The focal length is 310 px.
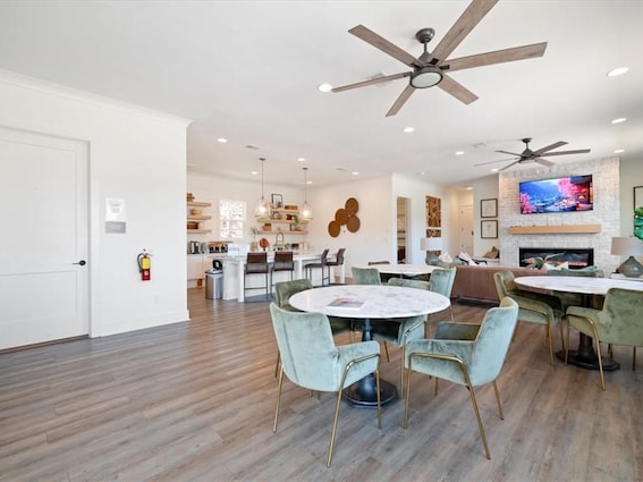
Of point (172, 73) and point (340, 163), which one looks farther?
point (340, 163)

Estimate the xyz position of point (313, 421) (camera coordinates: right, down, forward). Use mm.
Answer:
(-54, 1232, 2100)

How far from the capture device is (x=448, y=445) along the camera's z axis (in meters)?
1.84

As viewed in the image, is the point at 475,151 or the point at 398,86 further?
the point at 475,151

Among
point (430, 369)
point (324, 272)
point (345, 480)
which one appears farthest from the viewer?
point (324, 272)

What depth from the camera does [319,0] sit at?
2226 millimetres

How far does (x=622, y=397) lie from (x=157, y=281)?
199 inches

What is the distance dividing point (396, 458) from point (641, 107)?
554 centimetres

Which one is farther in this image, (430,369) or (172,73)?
(172,73)

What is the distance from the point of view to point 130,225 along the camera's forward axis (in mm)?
4102

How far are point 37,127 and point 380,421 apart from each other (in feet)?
15.0

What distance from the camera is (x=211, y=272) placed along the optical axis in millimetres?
6438

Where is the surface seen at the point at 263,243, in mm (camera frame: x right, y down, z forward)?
(-1729, 67, 9183)

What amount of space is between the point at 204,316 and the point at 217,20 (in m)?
3.94

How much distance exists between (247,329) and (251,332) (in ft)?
0.57

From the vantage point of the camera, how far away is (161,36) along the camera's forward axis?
8.66 ft

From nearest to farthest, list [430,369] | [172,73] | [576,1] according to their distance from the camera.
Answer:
[430,369], [576,1], [172,73]

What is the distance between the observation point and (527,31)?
2.58 meters

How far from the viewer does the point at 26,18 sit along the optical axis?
243 centimetres

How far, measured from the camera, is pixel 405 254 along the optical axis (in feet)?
31.1

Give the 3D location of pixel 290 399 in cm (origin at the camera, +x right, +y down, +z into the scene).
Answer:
(-24, 123, 238)

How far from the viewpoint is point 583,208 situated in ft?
24.1

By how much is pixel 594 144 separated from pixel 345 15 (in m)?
6.22
